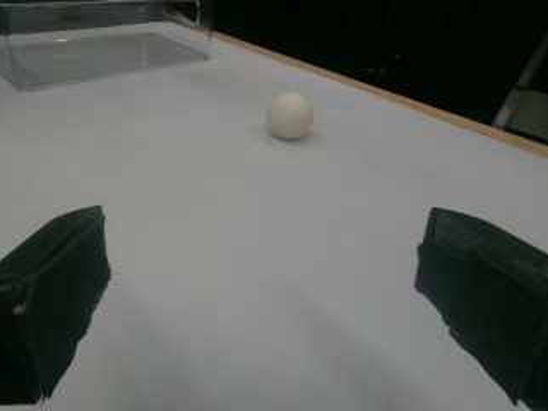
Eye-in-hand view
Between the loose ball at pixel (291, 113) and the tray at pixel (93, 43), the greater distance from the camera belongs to the tray.
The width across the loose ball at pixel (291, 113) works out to 0.04 meters.
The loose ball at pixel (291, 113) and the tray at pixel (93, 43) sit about 0.23 meters from each other.
